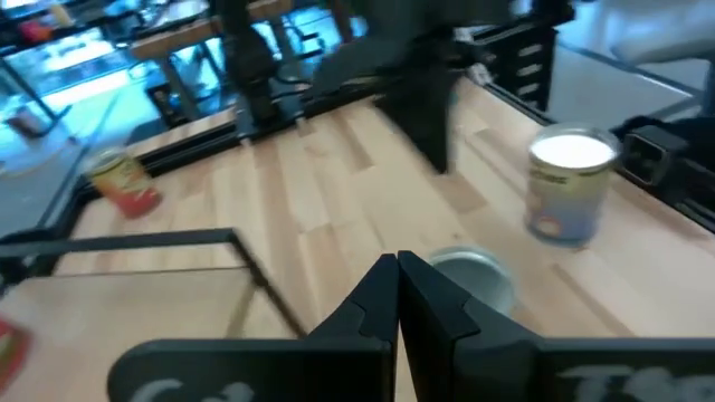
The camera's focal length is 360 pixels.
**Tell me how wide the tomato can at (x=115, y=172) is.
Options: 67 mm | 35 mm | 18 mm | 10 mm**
67 mm

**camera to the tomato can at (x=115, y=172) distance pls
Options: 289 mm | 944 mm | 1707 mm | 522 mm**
522 mm

